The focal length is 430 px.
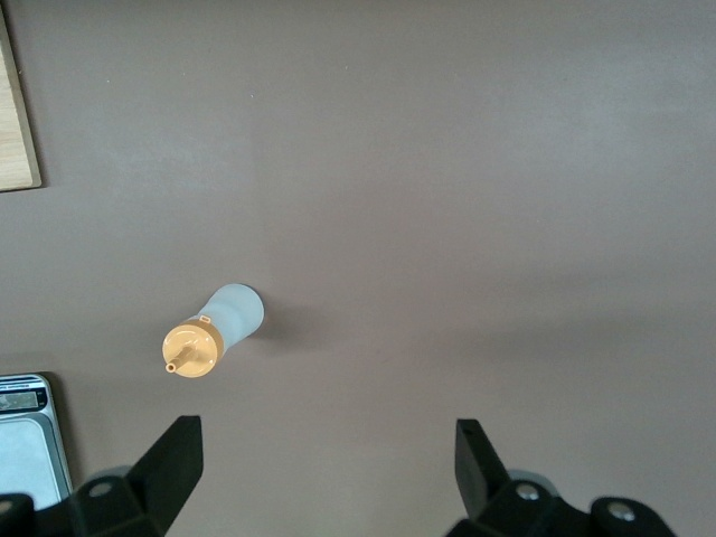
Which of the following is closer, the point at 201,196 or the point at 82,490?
the point at 82,490

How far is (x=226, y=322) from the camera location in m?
0.449

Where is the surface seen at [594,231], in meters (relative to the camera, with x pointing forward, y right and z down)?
(0.538, 0.292, -0.049)

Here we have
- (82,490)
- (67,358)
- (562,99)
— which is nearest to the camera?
(82,490)

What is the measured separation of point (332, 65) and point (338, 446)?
49.3 cm

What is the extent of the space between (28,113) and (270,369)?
0.437 m

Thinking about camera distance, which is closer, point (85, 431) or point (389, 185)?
point (389, 185)

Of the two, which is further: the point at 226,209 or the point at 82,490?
the point at 226,209

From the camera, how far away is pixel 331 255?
549 mm

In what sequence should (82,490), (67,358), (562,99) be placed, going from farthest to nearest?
1. (67,358)
2. (562,99)
3. (82,490)

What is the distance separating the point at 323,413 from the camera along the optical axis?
585 millimetres

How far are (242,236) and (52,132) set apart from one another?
0.266 m

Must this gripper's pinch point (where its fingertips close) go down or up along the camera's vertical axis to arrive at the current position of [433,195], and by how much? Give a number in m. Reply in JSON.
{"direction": "up", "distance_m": 0.152}

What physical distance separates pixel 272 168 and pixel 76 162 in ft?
0.811

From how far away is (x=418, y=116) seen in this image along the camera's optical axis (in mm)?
519

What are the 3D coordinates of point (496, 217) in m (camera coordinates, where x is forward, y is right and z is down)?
(0.538, 0.168, -0.066)

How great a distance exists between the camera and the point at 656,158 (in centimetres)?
52.3

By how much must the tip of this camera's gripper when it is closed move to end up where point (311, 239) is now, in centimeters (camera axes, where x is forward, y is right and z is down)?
(38.3, -5.1, -9.8)

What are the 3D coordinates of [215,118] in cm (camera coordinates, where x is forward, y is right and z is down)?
(52.4, -17.7, -18.5)

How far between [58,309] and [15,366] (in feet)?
0.346

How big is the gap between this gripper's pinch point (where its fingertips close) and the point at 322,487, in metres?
0.505

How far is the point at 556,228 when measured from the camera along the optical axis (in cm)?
53.8

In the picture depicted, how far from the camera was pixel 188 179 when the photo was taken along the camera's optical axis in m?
0.537

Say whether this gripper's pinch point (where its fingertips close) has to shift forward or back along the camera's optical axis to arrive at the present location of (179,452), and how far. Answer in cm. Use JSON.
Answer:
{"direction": "back", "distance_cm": 3.2}

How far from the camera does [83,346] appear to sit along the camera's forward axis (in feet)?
1.889

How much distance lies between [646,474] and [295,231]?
1.907 feet

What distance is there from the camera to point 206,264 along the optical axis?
0.554 m
